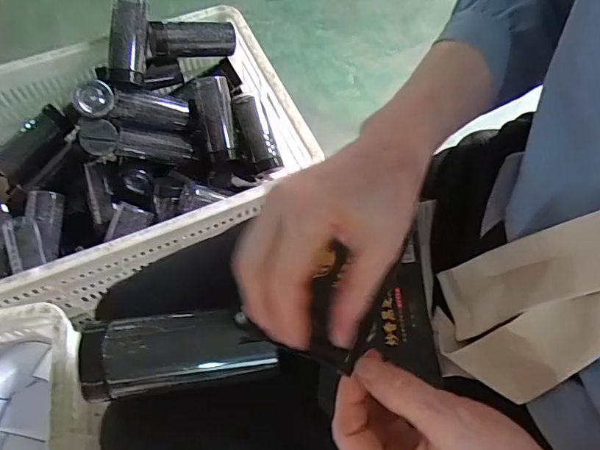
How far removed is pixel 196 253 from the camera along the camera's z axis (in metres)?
0.454

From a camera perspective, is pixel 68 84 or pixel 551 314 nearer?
pixel 551 314

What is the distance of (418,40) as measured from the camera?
1.350 metres

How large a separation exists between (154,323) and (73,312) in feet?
1.543

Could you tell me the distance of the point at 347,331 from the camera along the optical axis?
0.271 m

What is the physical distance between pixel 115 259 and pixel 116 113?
0.925 feet

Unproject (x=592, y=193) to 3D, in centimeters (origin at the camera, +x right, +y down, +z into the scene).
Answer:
(16.5, -1.8, 26.0)

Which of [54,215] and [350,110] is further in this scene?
[350,110]

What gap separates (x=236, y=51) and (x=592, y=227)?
2.505 ft

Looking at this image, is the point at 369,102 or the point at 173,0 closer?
the point at 369,102

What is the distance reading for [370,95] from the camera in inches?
49.09

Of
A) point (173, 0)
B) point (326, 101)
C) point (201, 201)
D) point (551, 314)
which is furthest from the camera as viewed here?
point (173, 0)

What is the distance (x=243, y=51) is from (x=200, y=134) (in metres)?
0.179

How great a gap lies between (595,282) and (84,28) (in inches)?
54.37

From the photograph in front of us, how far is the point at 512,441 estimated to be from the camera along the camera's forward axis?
0.239 m

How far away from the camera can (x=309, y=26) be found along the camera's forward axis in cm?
136.3

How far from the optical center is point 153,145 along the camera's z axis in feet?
2.769

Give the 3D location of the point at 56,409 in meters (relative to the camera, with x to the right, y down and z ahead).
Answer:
(-0.288, 0.218, 0.546)

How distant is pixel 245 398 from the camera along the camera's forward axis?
0.379 meters

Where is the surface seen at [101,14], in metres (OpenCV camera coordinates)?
(-0.540, -0.574, 1.256)

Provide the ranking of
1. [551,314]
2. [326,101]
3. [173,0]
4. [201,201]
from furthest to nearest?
[173,0], [326,101], [201,201], [551,314]

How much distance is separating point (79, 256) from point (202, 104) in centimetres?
36.9

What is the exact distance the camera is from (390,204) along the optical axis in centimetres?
26.6
